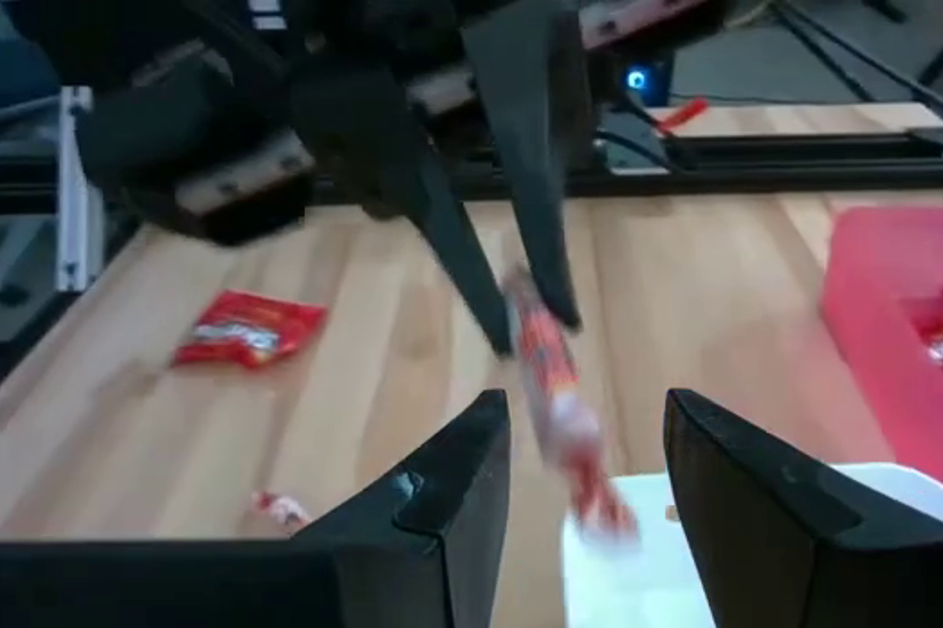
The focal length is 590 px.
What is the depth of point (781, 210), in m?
0.49
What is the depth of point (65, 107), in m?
0.44
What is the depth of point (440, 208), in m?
0.14
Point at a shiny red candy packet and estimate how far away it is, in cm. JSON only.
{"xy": [251, 331], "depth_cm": 37.4}
